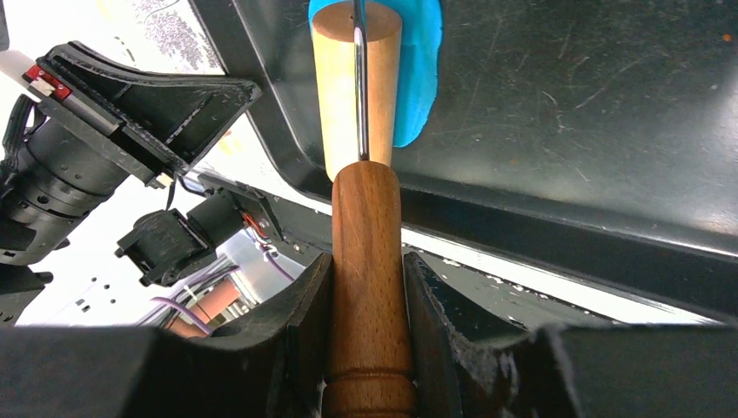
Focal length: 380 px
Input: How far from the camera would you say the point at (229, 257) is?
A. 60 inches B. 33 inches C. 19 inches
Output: B.
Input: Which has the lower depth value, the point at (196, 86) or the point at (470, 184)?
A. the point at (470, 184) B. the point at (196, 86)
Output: A.
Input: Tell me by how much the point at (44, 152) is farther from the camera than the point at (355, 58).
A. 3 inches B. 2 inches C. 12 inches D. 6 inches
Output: A.
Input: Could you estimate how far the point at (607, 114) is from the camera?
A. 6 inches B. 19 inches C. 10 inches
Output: A.
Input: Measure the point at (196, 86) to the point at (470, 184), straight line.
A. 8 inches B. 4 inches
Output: A.
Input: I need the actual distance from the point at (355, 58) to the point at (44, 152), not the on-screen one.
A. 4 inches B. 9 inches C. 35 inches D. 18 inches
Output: B.
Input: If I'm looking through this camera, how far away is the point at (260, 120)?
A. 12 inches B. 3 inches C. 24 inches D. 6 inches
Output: A.
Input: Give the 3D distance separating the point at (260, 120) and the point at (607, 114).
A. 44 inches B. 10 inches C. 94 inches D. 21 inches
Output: B.
